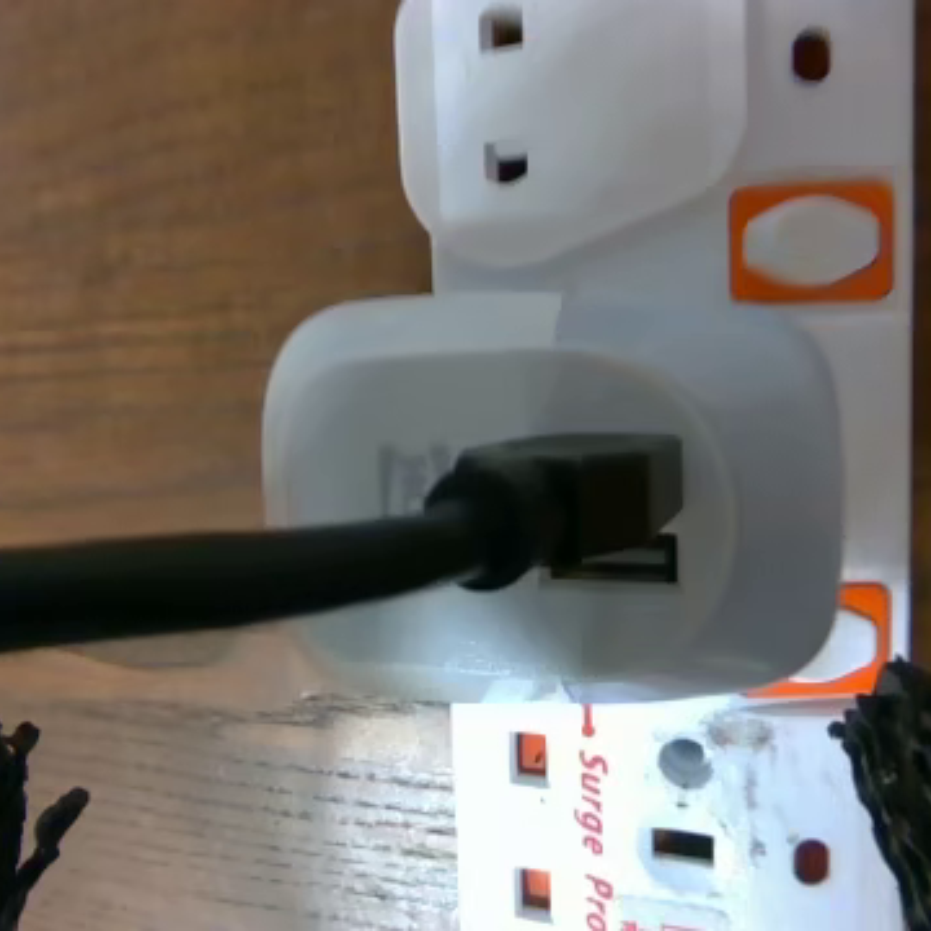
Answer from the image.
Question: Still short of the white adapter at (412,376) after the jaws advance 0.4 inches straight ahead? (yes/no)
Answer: yes

